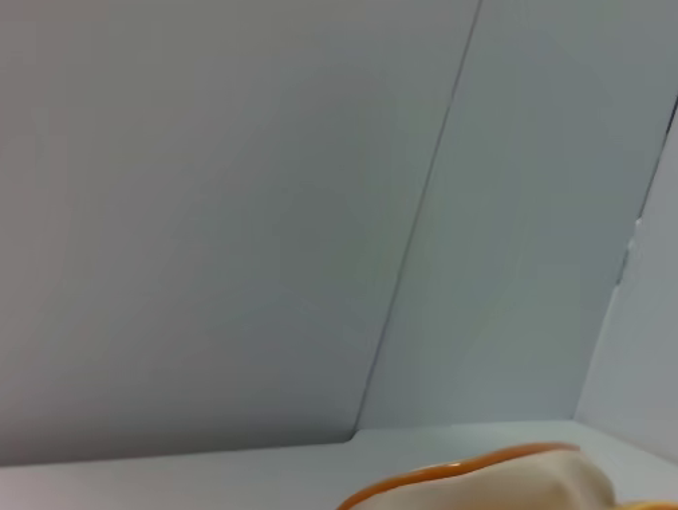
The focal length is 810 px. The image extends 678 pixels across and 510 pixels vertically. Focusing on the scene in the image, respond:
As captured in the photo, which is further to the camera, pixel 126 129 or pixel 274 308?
pixel 274 308

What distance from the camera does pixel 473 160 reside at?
0.690 meters

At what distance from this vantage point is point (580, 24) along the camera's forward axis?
757 mm

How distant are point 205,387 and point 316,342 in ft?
0.330

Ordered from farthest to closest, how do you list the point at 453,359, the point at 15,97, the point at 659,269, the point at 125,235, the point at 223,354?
the point at 659,269
the point at 453,359
the point at 223,354
the point at 125,235
the point at 15,97

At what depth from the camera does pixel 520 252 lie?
31.02 inches

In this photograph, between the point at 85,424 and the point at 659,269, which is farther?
the point at 659,269

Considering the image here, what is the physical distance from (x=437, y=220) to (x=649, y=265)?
1.304 ft

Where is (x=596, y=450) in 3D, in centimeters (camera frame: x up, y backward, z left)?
(-20.5, -85.6, -27.1)

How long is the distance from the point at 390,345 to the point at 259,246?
184mm

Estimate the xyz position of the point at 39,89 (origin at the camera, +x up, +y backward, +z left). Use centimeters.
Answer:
(8.2, -41.3, 14.8)

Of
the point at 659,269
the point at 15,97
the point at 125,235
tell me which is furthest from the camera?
the point at 659,269

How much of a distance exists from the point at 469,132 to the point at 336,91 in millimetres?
164

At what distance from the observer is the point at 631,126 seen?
888 millimetres

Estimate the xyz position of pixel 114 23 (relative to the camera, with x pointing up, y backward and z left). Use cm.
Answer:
(12.0, -43.1, 11.6)

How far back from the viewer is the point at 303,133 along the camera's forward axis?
0.540 meters

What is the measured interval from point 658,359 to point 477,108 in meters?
0.433

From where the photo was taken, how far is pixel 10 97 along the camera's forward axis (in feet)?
1.325

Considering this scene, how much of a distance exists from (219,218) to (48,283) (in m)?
0.111

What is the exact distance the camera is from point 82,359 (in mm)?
467

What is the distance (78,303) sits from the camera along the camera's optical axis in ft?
1.498

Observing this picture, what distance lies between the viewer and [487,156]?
704 millimetres

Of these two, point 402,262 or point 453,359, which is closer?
point 402,262
